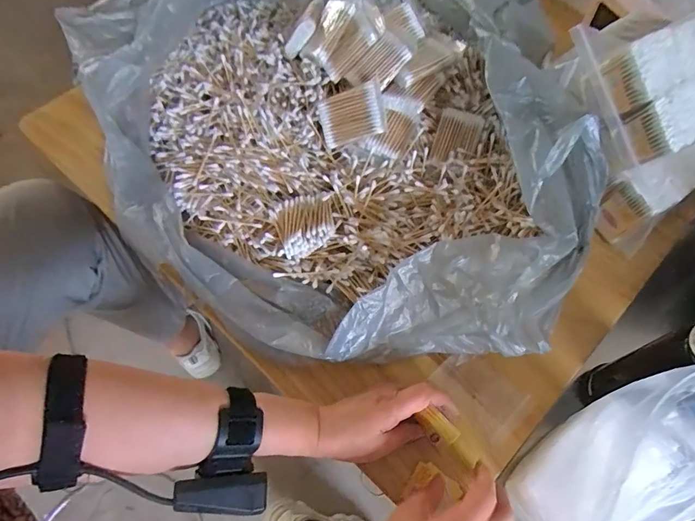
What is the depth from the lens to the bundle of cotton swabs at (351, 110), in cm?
48.4
